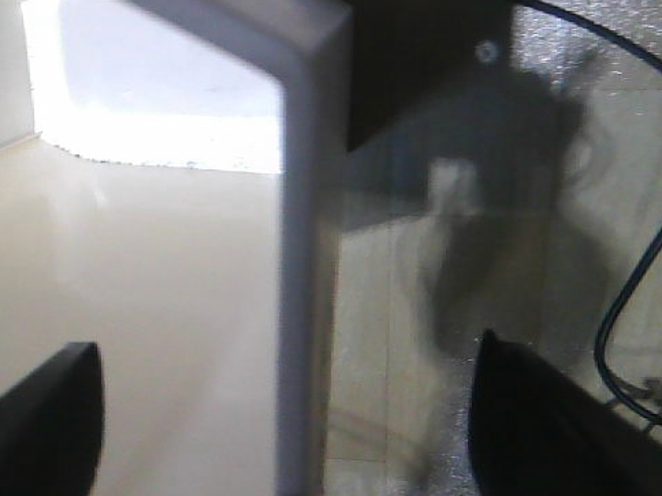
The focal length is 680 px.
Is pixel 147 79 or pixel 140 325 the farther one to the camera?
pixel 147 79

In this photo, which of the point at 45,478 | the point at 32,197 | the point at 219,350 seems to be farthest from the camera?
the point at 32,197

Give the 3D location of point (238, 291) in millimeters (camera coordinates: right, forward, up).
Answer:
(-49, 363, -24)

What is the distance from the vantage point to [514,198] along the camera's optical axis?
0.56 m

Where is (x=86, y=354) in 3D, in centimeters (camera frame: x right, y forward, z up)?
(-3.9, 10.7, -1.7)

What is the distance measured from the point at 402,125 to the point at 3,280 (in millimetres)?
323

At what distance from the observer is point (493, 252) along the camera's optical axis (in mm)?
579

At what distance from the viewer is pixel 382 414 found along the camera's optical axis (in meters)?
0.65

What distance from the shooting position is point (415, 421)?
64.9cm

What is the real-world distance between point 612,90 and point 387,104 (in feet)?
0.55

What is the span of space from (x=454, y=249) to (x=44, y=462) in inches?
20.23

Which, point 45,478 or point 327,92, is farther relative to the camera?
point 327,92

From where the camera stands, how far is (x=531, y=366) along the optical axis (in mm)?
108

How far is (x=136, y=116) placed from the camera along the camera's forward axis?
553 mm

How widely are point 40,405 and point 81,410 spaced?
12mm

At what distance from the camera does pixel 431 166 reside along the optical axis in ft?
1.84

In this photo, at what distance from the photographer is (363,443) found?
26.27 inches

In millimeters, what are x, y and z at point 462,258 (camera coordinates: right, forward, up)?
(112, 584, -9)

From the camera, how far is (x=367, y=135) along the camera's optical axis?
1.822ft

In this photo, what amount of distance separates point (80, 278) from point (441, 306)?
0.33 meters

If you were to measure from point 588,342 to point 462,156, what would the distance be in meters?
0.19

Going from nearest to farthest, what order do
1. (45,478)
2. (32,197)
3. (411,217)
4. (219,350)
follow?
(45,478) < (219,350) < (32,197) < (411,217)

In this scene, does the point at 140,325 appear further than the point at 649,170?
No
